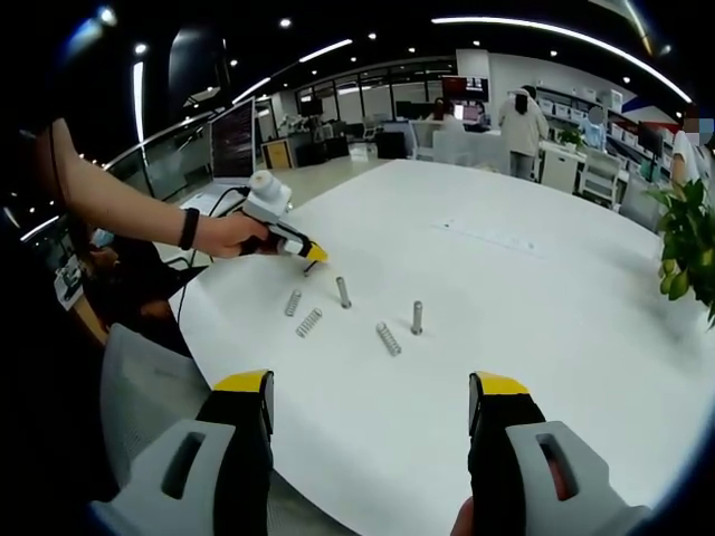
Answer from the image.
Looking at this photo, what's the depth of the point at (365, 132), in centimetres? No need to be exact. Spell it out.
four hundred sixty-eight centimetres
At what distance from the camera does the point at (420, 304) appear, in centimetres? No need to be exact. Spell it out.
thirty centimetres
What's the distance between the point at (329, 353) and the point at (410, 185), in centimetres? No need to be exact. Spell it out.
sixty-seven centimetres
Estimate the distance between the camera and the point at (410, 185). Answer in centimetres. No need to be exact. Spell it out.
eighty centimetres
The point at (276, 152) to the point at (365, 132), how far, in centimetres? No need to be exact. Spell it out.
two hundred four centimetres
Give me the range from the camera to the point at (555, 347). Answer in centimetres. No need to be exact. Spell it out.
twenty-six centimetres
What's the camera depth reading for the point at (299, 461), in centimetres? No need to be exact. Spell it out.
twenty centimetres
